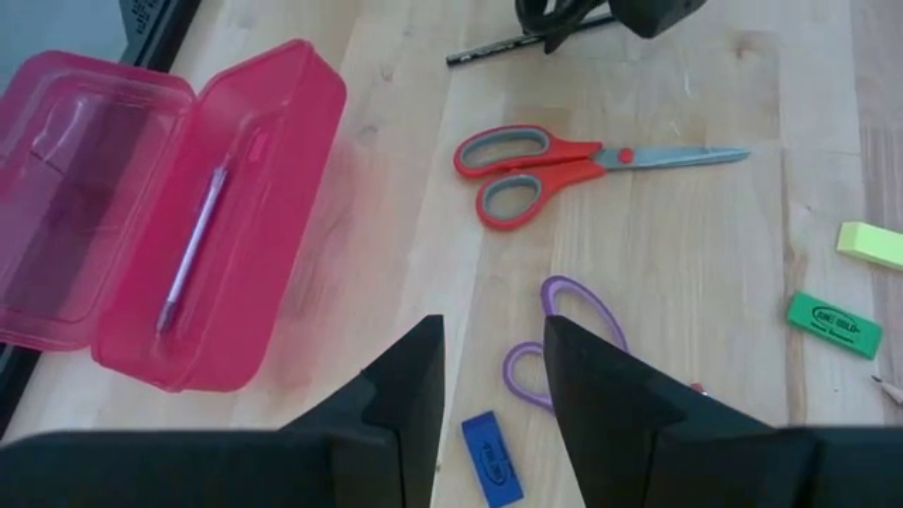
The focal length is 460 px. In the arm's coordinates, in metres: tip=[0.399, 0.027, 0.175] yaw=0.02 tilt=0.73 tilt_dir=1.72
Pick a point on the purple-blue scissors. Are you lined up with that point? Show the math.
Purple-blue scissors: at (556, 284)
Where the gripper would land if lowered straight down: (507, 398)
Offset right in the image ~ 0.033 m
Offset up in the image ~ 0.067 m
Image right, in the arm's axes = (cos(yaw), sin(yaw)) = (cos(0.02), sin(0.02)) = (1.000, 0.020)
Image up, in the arm's axes = (-sin(yaw), cos(yaw)) = (-0.020, 1.000)
Move = offset right * image right + offset up * image up = 0.033 * (1.000, 0.020) + 0.067 * (-0.020, 1.000) = (0.032, 0.068) m
Goal = tip + move = (0.399, 0.027) + (0.032, 0.068) = (0.431, 0.095) m
Distance to move = sqrt(0.032**2 + 0.068**2) = 0.075 m
Lined up (within 0.02 m)? 0.075 >= 0.02, so no
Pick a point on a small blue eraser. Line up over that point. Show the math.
Small blue eraser: at (490, 457)
Where the gripper would land if lowered straight down: (507, 398)
Offset right in the image ~ -0.011 m
Offset up in the image ~ -0.033 m
Image right, in the arm's axes = (cos(yaw), sin(yaw)) = (cos(0.02), sin(0.02)) = (1.000, 0.020)
Image up, in the arm's axes = (-sin(yaw), cos(yaw)) = (-0.020, 1.000)
Move = offset right * image right + offset up * image up = -0.011 * (1.000, 0.020) + (-0.033) * (-0.020, 1.000) = (-0.010, -0.033) m
Goal = tip + move = (0.399, 0.027) + (-0.010, -0.033) = (0.389, -0.006) m
Distance to move = sqrt((-0.010)**2 + (-0.033)**2) = 0.034 m
Already lined up (within 0.02 m)? 0.034 >= 0.02, so no
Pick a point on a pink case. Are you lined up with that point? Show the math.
Pink case: at (117, 143)
Where the gripper would land if lowered straight down: (507, 398)
Offset right in the image ~ -0.300 m
Offset up in the image ~ 0.195 m
Image right, in the arm's axes = (cos(yaw), sin(yaw)) = (cos(0.02), sin(0.02)) = (1.000, 0.020)
Image up, in the arm's axes = (-sin(yaw), cos(yaw)) = (-0.020, 1.000)
Move = offset right * image right + offset up * image up = -0.300 * (1.000, 0.020) + 0.195 * (-0.020, 1.000) = (-0.304, 0.189) m
Goal = tip + move = (0.399, 0.027) + (-0.304, 0.189) = (0.095, 0.216) m
Distance to move = sqrt((-0.304)**2 + 0.189**2) = 0.358 m
Lined up (within 0.02 m)? 0.358 >= 0.02, so no
